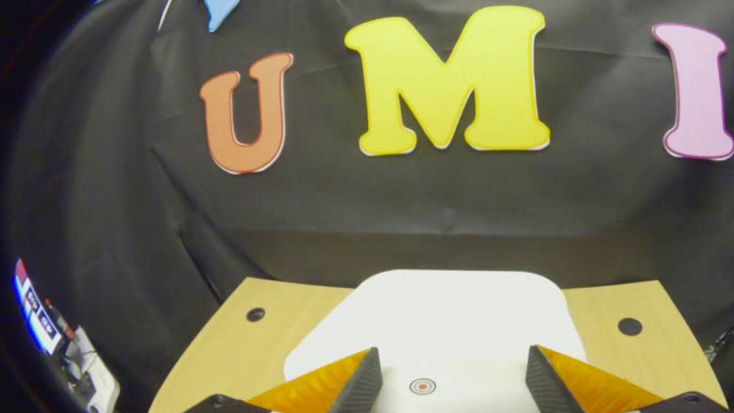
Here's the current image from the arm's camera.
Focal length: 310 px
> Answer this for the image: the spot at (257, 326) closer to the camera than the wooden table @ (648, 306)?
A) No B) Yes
A) No
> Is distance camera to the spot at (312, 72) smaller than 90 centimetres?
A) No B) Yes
B) Yes
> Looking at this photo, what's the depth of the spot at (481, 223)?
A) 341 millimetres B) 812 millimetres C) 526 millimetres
C) 526 millimetres
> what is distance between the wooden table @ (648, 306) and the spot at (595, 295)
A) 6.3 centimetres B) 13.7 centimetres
B) 13.7 centimetres
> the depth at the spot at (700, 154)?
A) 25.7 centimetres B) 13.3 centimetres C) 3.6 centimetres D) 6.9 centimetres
A) 25.7 centimetres
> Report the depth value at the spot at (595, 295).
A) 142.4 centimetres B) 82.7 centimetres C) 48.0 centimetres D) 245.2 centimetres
C) 48.0 centimetres
